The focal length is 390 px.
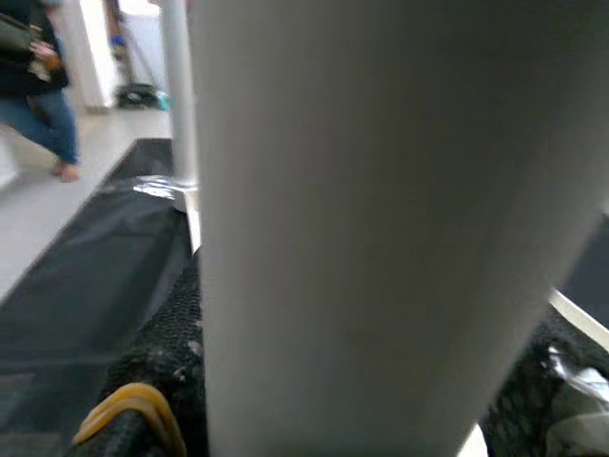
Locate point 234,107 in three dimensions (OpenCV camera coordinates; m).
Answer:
(-0.008, -0.014, 0.046)

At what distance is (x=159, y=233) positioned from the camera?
0.518m

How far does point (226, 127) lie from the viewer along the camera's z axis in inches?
1.89

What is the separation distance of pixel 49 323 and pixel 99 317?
4.5 centimetres

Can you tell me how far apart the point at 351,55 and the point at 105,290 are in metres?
0.448

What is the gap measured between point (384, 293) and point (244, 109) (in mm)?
29

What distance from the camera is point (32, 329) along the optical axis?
36.5 centimetres

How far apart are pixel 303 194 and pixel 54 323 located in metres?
0.420

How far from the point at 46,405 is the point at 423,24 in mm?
378

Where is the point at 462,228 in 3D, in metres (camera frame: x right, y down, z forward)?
(0.019, 0.000, 0.046)

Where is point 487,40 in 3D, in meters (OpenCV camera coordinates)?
(0.018, -0.018, 0.037)

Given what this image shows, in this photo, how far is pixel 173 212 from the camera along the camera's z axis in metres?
0.565

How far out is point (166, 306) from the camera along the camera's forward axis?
72 millimetres

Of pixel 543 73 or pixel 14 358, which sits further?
pixel 14 358

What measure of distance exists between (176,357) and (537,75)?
64 mm

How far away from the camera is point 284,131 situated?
0.044m

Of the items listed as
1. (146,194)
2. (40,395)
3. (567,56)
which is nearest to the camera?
(567,56)

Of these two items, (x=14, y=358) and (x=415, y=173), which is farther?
(x=14, y=358)

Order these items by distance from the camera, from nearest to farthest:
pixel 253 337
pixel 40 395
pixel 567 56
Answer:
pixel 567 56 < pixel 253 337 < pixel 40 395

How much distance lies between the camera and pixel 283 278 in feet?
0.174

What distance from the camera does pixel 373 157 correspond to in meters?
0.043

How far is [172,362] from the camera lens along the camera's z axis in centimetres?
6.4
